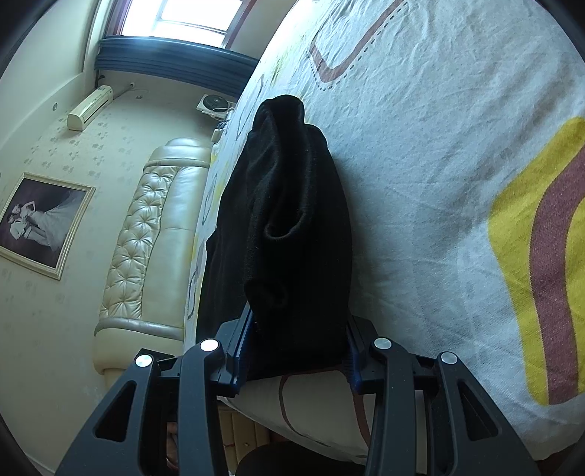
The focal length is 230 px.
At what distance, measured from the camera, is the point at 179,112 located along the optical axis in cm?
208.9

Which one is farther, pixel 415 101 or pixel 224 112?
pixel 224 112

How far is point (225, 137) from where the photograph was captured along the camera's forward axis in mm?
1251

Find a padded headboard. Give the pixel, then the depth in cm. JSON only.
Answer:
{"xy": [145, 235], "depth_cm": 116.4}

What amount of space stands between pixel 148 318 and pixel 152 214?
0.661 meters

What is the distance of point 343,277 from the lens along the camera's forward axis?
0.309 feet

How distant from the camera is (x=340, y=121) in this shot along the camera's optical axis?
158mm

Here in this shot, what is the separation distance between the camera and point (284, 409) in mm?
140

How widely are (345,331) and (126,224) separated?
60.67 inches

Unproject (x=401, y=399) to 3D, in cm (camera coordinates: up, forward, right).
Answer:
(-4.6, 4.7, 3.1)

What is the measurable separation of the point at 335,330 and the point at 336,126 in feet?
0.488

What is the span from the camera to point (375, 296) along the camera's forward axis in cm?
10.1

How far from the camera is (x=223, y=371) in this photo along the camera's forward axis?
0.068m

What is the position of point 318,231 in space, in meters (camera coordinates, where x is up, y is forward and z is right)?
(0.003, 0.097, 0.011)

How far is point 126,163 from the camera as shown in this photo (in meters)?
1.575

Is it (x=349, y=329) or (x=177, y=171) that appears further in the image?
(x=177, y=171)

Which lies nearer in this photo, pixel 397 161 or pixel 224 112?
pixel 397 161

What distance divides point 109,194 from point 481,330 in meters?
2.085
